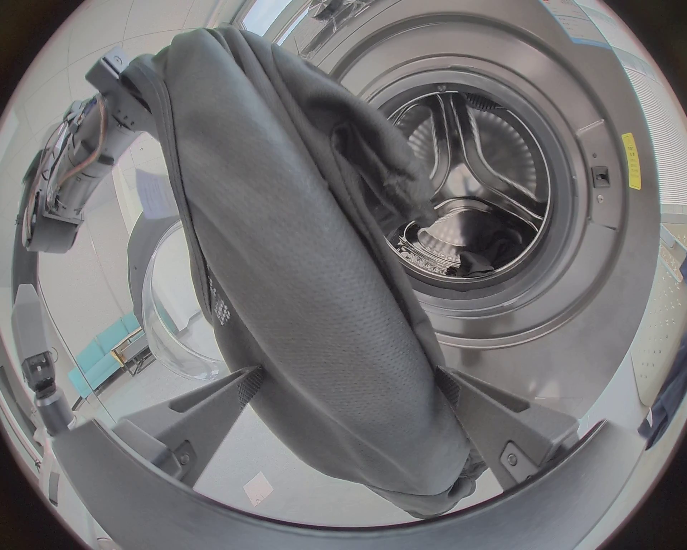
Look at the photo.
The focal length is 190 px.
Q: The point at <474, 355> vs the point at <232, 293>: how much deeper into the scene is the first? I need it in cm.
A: 18.4 cm
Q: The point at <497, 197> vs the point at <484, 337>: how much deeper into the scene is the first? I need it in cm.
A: 10.4 cm
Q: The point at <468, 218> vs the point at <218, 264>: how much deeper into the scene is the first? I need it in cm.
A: 34.9 cm
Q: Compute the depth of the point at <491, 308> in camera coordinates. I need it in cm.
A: 21.5 cm
